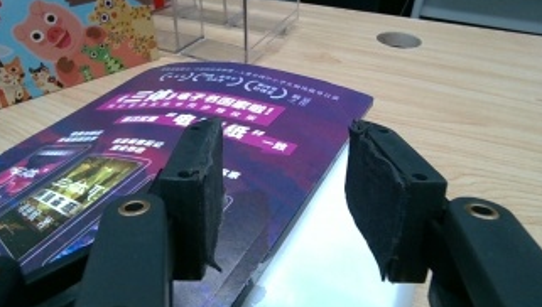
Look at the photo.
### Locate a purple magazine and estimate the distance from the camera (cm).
<135, 154>, 18.2 centimeters

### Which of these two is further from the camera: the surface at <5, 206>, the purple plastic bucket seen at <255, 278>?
No purple plastic bucket in view.

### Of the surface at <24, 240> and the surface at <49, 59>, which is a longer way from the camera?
The surface at <49, 59>.

